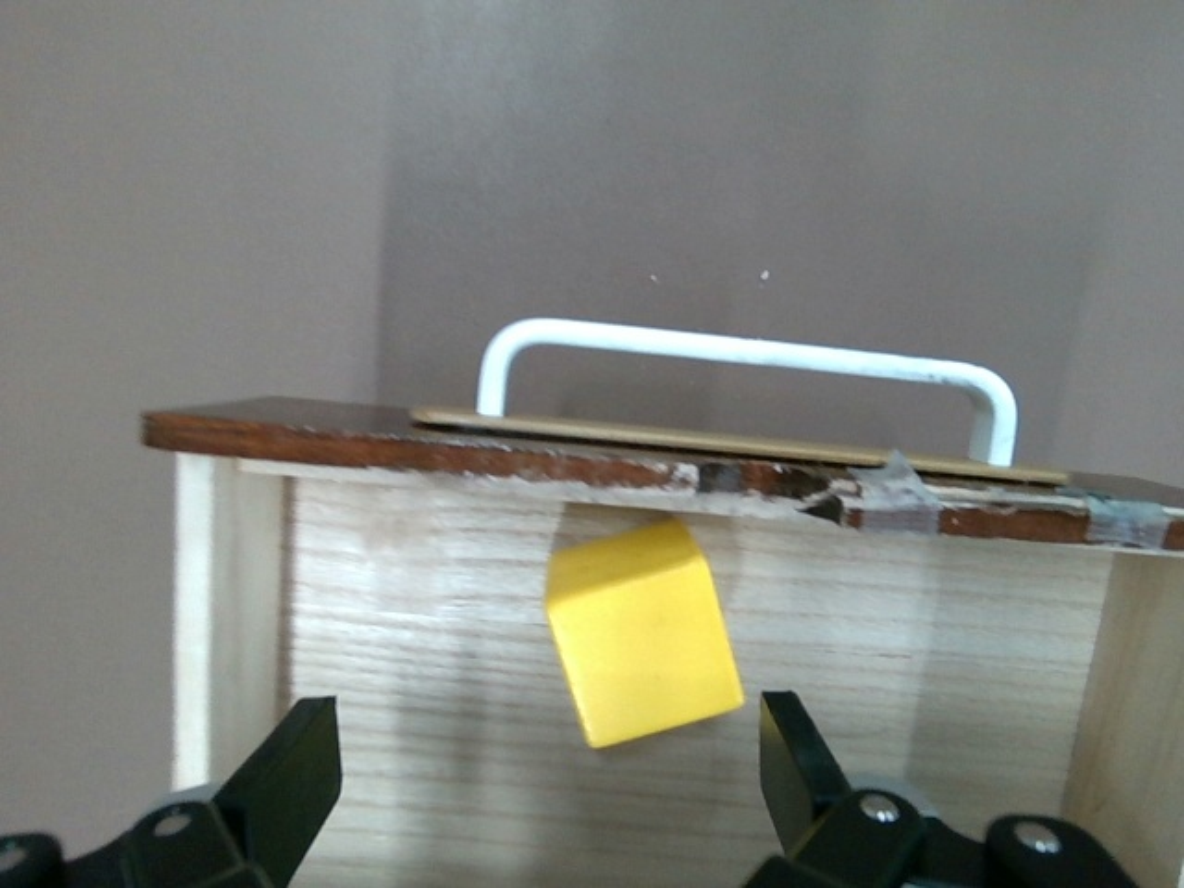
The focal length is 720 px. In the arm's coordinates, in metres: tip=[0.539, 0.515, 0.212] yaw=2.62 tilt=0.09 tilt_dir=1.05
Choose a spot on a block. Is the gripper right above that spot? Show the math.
Block: pixel (644, 635)
Where the gripper would land: (557, 626)
Offset right in the picture ≈ 0.025 m
Offset up in the picture ≈ -0.003 m
Picture right, in the arm's axes = (cos(yaw), sin(yaw)) = (cos(2.62), sin(2.62)) = (-0.867, 0.498)
Picture up, in the arm's axes = (-sin(yaw), cos(yaw)) = (-0.498, -0.867)
Move = offset right × picture right + offset up × picture up = 0.025 × (-0.867, 0.498) + (-0.003) × (-0.498, -0.867) = (-0.020, 0.015) m
New position = tip + move = (0.539, 0.515) + (-0.020, 0.015) = (0.519, 0.530) m
Length of the move = √((-0.020)² + 0.015²) = 0.025 m
Lined up (within 0.02 m)? 0.025 ≥ 0.02, so no
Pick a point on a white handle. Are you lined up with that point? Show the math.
White handle: pixel (740, 352)
Where the gripper would land: (557, 626)
Offset right in the picture ≈ 0.056 m
Offset up in the picture ≈ 0.076 m
Picture right, in the arm's axes = (cos(yaw), sin(yaw)) = (cos(2.62), sin(2.62)) = (-0.867, 0.498)
Picture up, in the arm's axes = (-sin(yaw), cos(yaw)) = (-0.498, -0.867)
Move = offset right × picture right + offset up × picture up = 0.056 × (-0.867, 0.498) + 0.076 × (-0.498, -0.867) = (-0.086, -0.038) m
New position = tip + move = (0.539, 0.515) + (-0.086, -0.038) = (0.453, 0.477) m
Length of the move = √((-0.086)² + (-0.038)²) = 0.094 m
Lined up (within 0.02 m)? 0.094 ≥ 0.02, so no
